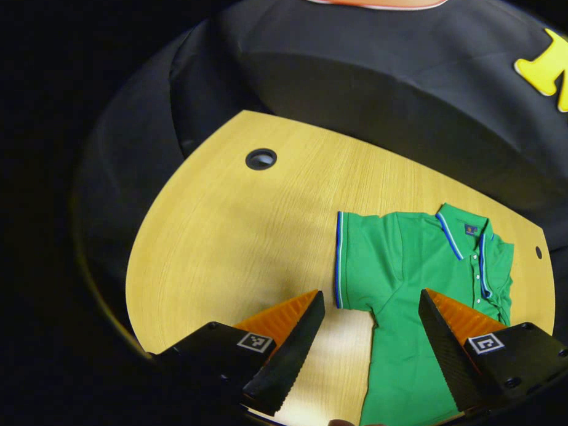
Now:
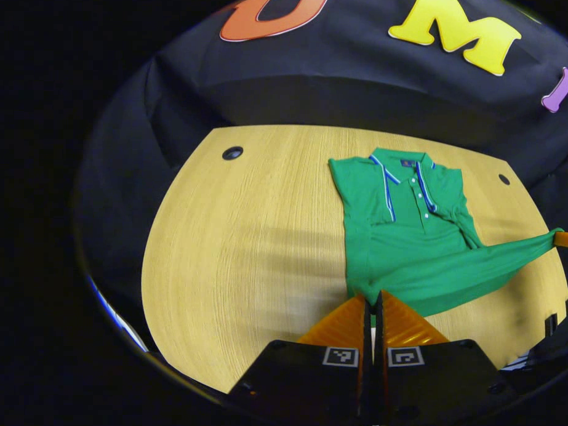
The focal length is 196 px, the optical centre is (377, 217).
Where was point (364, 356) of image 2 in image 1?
on the gripper
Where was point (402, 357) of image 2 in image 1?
on the gripper
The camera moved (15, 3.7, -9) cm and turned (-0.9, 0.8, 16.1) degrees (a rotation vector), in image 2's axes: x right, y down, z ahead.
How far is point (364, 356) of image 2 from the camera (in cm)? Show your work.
In image 1: it moves with the camera, so can't triangulate
Depth ≈ 6.9 cm
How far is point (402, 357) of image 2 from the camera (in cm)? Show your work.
In image 1: it moves with the camera, so can't triangulate
Depth ≈ 6.2 cm
